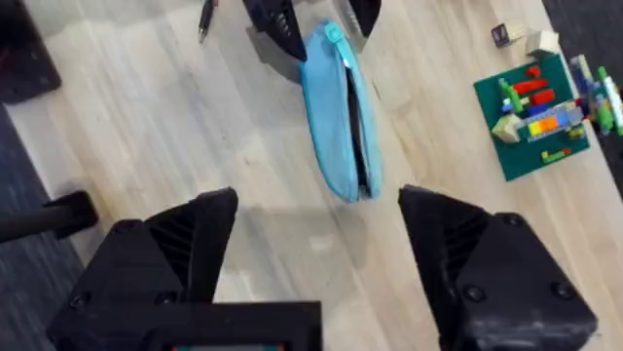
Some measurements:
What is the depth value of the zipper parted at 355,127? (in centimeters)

42.0

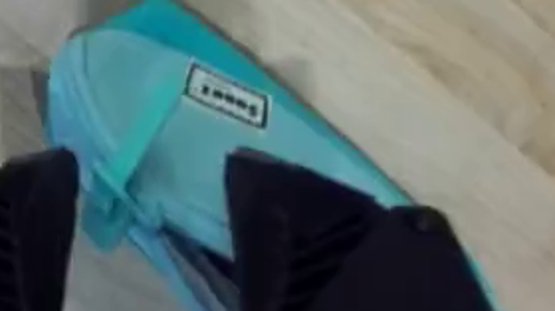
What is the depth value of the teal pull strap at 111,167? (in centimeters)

20.0

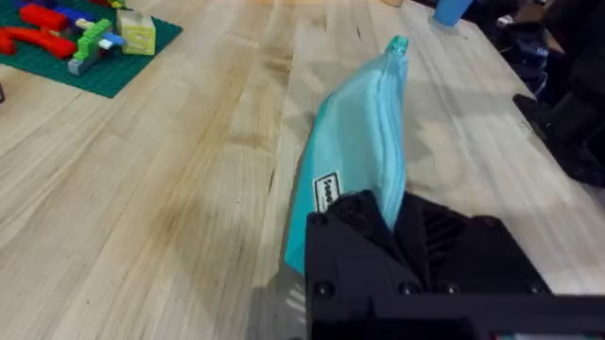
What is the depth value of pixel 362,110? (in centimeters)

22.7

